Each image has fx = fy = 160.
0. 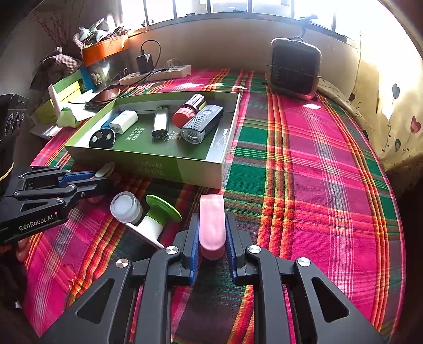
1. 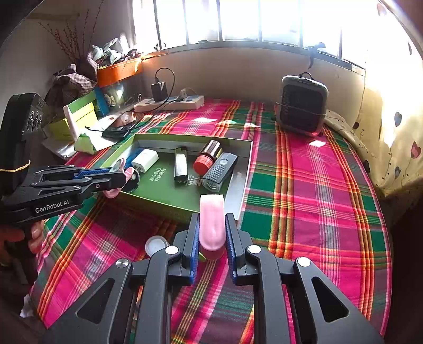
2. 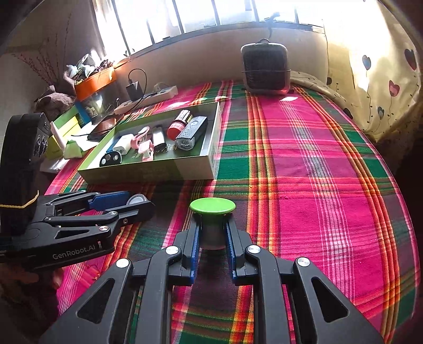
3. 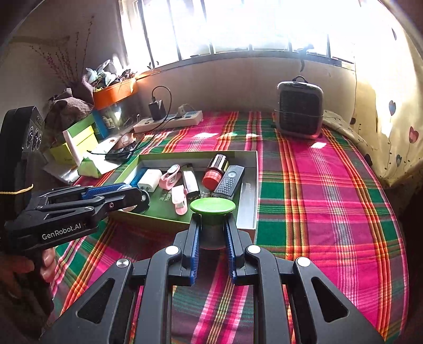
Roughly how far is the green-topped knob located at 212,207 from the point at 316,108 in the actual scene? I'd say 32.8 centimetres.
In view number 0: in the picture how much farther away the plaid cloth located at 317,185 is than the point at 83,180 by 2.4 centimetres
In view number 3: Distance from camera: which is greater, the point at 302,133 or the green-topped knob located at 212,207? The point at 302,133, by depth.
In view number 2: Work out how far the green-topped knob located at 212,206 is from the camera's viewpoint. The camera is 11.2 centimetres from the green-topped knob located at 212,206.
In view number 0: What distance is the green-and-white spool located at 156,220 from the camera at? About 11.2 centimetres from the camera.
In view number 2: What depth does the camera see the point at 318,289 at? 4.7 centimetres or so.
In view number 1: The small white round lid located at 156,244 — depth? Roughly 16.0 centimetres from the viewpoint.
